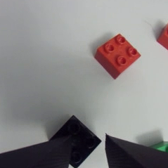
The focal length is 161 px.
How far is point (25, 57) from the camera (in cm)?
14.9
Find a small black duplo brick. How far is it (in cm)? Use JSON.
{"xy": [77, 139], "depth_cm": 12.3}
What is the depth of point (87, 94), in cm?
15.1
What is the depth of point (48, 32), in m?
0.159
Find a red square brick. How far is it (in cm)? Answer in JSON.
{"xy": [118, 55], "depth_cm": 14.3}
